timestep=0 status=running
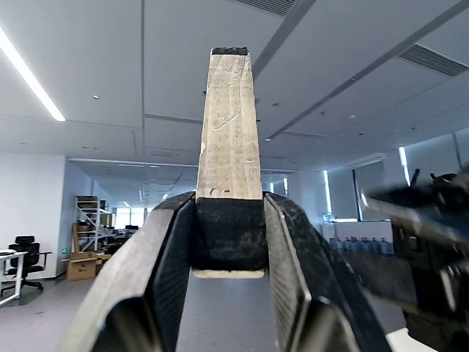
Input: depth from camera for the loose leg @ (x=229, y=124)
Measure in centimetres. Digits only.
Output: 12.5
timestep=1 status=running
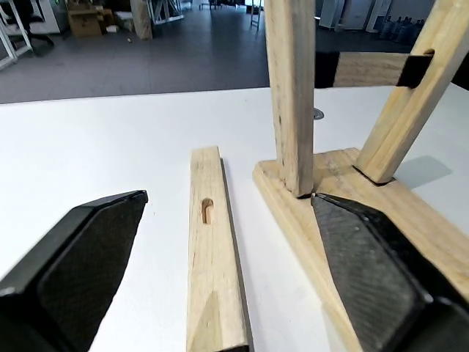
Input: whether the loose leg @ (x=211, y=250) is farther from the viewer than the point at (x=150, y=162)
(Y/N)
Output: N
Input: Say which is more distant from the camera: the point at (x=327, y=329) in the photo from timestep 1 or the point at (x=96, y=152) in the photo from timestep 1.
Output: point at (x=96, y=152) in the photo from timestep 1
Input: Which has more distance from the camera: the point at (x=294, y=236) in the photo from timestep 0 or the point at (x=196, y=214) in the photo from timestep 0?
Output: point at (x=196, y=214) in the photo from timestep 0
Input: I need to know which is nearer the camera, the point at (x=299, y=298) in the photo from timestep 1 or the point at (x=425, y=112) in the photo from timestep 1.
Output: point at (x=299, y=298) in the photo from timestep 1
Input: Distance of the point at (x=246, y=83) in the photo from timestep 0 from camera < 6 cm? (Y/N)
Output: N
